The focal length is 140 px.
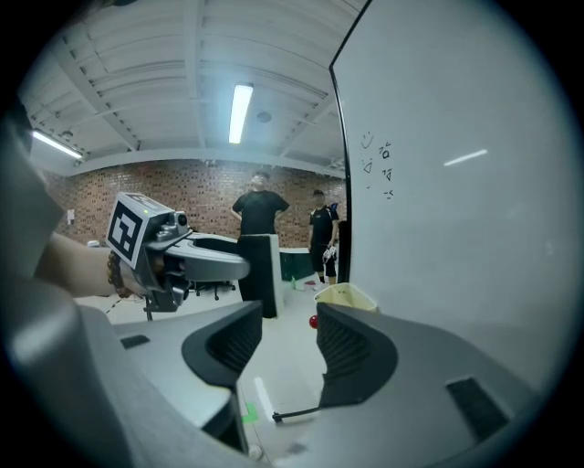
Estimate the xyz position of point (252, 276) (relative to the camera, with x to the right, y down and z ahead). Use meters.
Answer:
(-0.048, 0.053, 0.160)

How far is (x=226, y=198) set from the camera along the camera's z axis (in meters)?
2.591

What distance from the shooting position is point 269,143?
2.771 m

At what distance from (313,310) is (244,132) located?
129.31 inches

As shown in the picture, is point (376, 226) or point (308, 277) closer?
point (376, 226)

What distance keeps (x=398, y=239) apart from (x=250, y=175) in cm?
305.6

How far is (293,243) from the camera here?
10.864ft

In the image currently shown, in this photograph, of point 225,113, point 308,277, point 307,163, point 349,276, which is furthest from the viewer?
point 307,163

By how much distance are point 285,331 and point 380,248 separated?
4.997 ft

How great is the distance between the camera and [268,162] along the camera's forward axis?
290.8cm

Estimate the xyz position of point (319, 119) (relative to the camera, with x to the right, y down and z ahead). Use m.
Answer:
(0.444, -1.764, 1.760)

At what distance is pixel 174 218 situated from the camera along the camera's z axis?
0.521ft

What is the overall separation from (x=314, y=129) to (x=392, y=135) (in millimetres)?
2793

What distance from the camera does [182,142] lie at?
2048 millimetres

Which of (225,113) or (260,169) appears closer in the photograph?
(225,113)

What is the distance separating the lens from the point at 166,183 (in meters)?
2.049

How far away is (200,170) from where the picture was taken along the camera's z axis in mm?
2323
